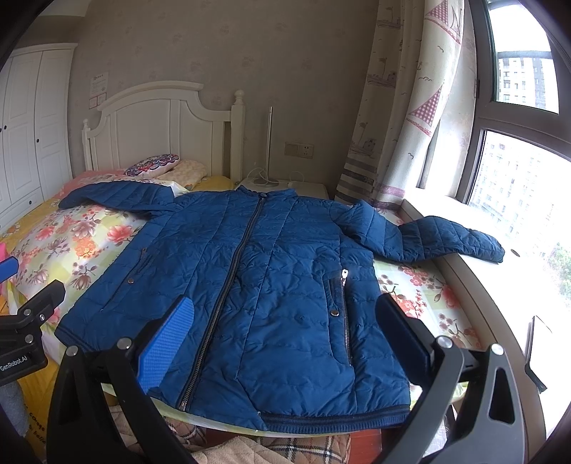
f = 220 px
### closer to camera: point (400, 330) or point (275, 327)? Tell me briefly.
Should be point (400, 330).

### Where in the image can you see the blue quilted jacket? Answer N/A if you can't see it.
(257, 286)

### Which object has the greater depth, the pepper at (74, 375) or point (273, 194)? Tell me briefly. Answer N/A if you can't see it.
N/A

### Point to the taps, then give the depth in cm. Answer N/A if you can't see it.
N/A

